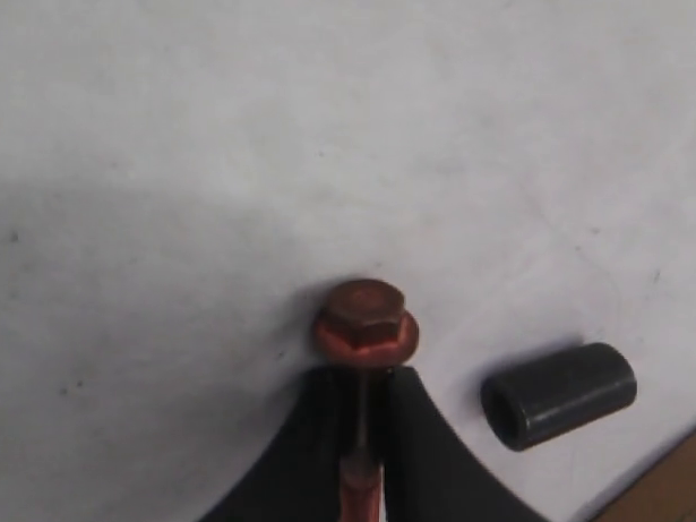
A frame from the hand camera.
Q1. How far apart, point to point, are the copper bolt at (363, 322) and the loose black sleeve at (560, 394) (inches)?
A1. About 2.7 inches.

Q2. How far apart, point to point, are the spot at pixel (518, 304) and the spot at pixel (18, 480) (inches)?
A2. About 4.6 inches.

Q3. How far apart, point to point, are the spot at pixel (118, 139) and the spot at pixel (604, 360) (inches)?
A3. About 5.0 inches.

